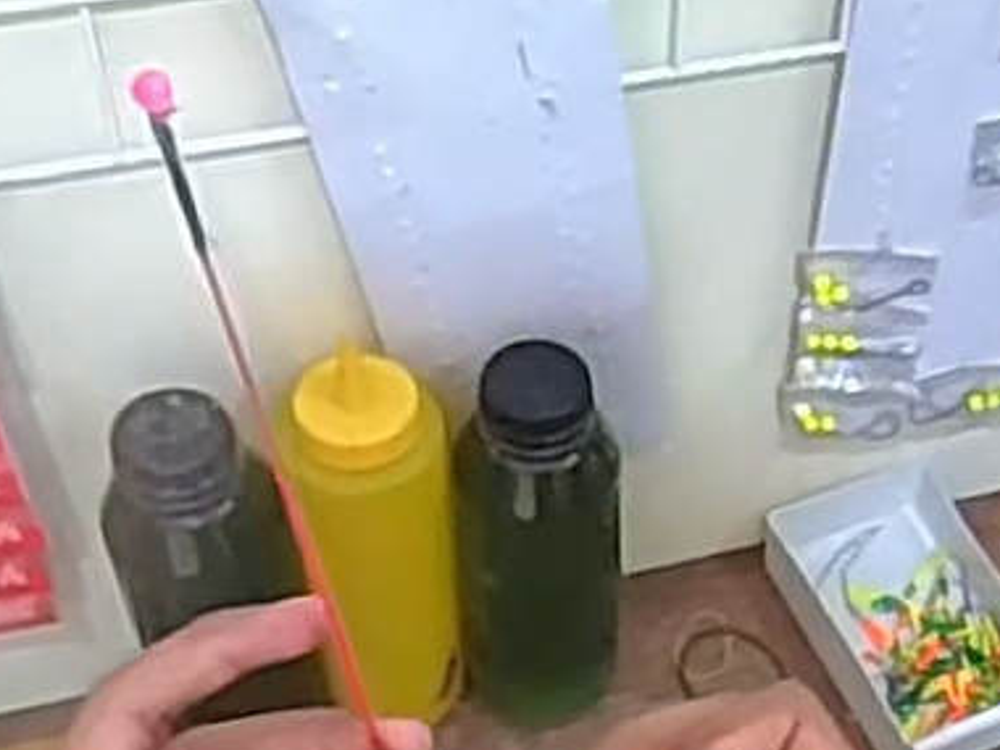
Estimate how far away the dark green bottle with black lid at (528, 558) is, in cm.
71.3
